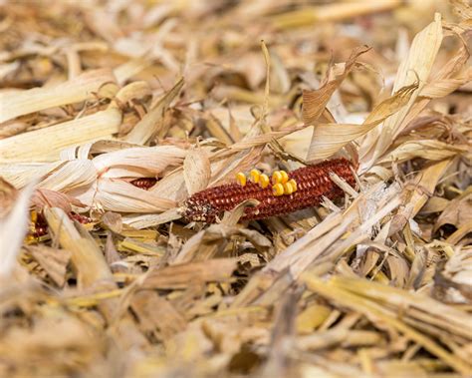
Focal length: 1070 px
What margin of depth does the spot at (335, 73) have over the spot at (377, 303)?
A: 343 mm B: 169 mm
Answer: B
What margin of depth does the spot at (468, 151) have over the spot at (365, 268)?
A: 632 mm B: 167 mm C: 325 mm
Answer: B
What's the distance to the yellow-orange kernel cluster at (265, 181) from the camera position?
A: 1020 mm B: 1761 mm
Answer: A
Can you tell how far the red corn cob at (265, 196) is from the camera?
A: 1025 mm B: 1912 mm
Answer: A
Not the pixel distance, the real one: how far is the yellow-orange kernel cluster at (265, 181) from the red corn cob at (265, 196)?
Answer: 16 mm
Based on this photo, what's the distance between the spot at (365, 268) and the spot at (377, 303)?
A: 104 mm B: 199 mm
Answer: A
